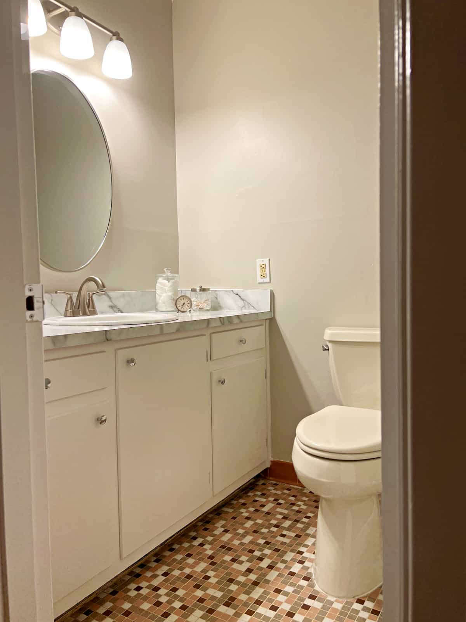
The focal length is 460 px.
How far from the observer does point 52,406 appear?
1279 mm

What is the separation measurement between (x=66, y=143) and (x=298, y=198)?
3.58ft

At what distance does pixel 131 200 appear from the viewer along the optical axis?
2.39 metres

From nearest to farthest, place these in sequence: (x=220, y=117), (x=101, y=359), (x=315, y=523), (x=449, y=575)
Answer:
(x=449, y=575)
(x=101, y=359)
(x=315, y=523)
(x=220, y=117)

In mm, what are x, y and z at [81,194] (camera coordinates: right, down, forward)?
(-689, -531, 2109)

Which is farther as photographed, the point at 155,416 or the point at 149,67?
the point at 149,67

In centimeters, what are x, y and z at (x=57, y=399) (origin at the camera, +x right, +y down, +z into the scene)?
(-49, 25, 129)

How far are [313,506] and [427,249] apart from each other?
1.96 meters

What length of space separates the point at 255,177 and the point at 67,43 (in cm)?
101

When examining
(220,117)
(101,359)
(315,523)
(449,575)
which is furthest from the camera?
(220,117)

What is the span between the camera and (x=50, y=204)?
197 cm

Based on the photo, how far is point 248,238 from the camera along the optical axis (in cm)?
241

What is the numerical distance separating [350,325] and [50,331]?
4.32ft

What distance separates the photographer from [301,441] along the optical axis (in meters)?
1.56

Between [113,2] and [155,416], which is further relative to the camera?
[113,2]

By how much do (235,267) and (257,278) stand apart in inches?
5.7

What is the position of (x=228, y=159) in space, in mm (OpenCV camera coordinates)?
(-22, -800, 2457)

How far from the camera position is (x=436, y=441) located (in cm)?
38

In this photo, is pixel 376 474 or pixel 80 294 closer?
pixel 376 474

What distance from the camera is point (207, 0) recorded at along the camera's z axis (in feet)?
8.09

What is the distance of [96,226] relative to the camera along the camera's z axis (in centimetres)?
218

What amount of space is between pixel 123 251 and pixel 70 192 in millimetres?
397

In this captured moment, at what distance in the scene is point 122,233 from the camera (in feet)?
7.66
